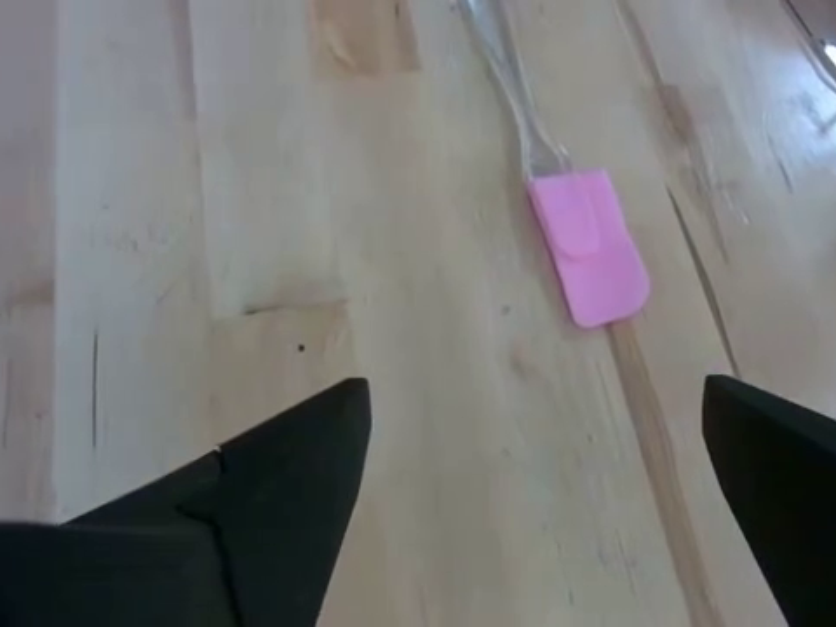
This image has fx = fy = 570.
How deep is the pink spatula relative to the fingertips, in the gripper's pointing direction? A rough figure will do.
11 centimetres
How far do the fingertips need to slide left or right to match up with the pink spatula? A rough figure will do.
right: 3 centimetres
